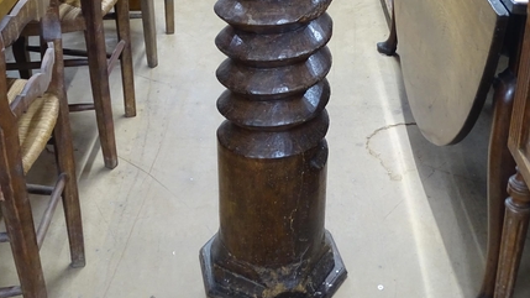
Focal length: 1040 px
Which of the spot at 171,179 and the antique wooden stand is the camera farther from?
spot at 171,179
Which of the spot at 15,176 and the chair leg at pixel 69,170 is the camera farther from?
chair leg at pixel 69,170
What depth would a depth sensor at the camera report for the spot at 127,245? [feet] Leave out the unit.
7
the depth at the spot at 497,221? [feet] Leave out the unit.
6
